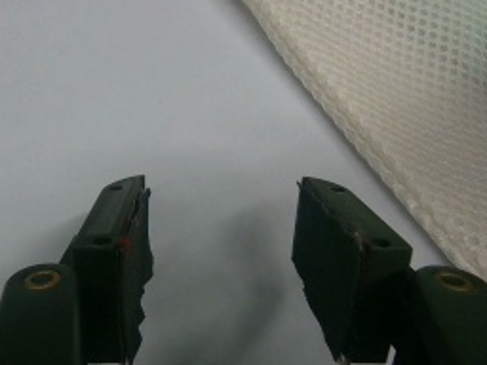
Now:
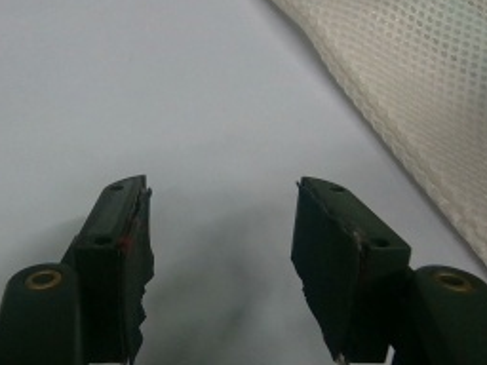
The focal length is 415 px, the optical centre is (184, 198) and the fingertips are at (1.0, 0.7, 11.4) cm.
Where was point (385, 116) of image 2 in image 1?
[345, 110]
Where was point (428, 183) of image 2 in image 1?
[383, 168]
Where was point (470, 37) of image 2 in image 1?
[429, 4]
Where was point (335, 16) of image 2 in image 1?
out of view
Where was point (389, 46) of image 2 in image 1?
[340, 20]
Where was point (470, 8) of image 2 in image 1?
out of view
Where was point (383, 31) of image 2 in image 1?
[333, 3]
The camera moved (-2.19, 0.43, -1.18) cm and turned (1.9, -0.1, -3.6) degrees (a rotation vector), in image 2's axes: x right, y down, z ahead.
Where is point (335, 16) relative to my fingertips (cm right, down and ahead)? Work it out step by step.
In image 1: out of view, so can't triangulate
Depth ≈ 17.6 cm
Right of the camera = (x - centre x) · depth / focal length = (335 - 184) · 17.6 / 415 = 6.4 cm
Down from the camera = (y - centre y) · depth / focal length = (16 - 198) · 17.6 / 415 = -7.7 cm
From the fingertips = (right, down, depth) - fingertips = (6.4, -7.7, 17.6) - (1.0, 0.7, 11.4) = (5.4, -8.4, 6.2) cm
Between the fingers? no
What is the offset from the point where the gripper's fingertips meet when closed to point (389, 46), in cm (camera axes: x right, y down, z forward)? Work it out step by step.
In image 1: (340, 20)
Lens distortion: small
Without the rotation = (340, 20) rotated by (-1.9, 0.1, 3.6) degrees = (349, 46)
Parallax in x = 349 - 389 = -40 px
Pixels from centre = 349 - 184 = 165 px
Depth = (focal length · move right - pixels from centre · move ahead) / parallax = (415 · (-2.19) - 165 · (-1.18)) / (-40) = (-908.85 - (-194.7)) / (-40) = -714.15 / (-40) = 17.9 cm
Right of the camera = (x - centre x) · depth / focal length = (389 - 184) · 17.9 / 415 = 8.8 cm
Down from the camera = (y - centre y) · depth / focal length = (46 - 198) · 17.9 / 415 = -6.6 cm
From the fingertips = (right, down, depth) - fingertips = (8.8, -6.6, 17.9) - (1.0, 0.7, 11.4) = (7.8, -7.3, 6.5) cm
Between the fingers? no
